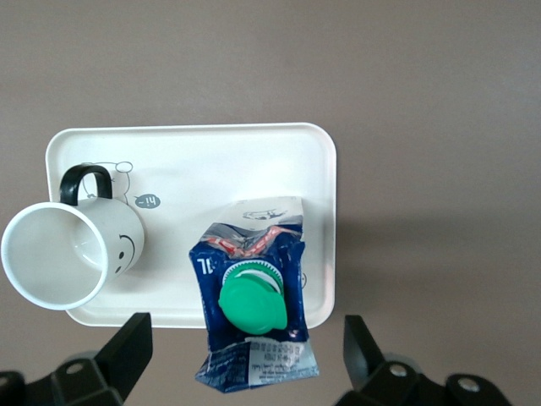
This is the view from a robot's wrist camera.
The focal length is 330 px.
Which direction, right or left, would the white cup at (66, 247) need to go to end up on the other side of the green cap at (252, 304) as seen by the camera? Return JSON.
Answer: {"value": "right"}
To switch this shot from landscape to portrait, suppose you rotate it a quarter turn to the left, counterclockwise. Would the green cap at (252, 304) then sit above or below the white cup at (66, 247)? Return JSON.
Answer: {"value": "above"}
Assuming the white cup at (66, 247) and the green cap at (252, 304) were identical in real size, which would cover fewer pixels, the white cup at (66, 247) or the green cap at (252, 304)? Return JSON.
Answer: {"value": "the white cup"}
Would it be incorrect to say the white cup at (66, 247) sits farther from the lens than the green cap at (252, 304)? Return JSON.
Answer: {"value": "no"}
